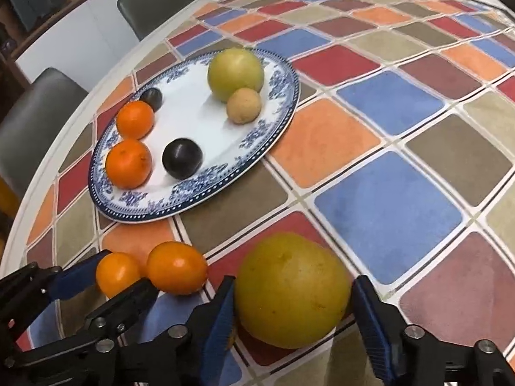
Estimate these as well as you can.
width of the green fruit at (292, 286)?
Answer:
About 4.5 cm.
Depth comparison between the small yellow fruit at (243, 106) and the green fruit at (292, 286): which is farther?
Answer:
The small yellow fruit.
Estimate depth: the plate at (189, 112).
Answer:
About 22.0 cm.
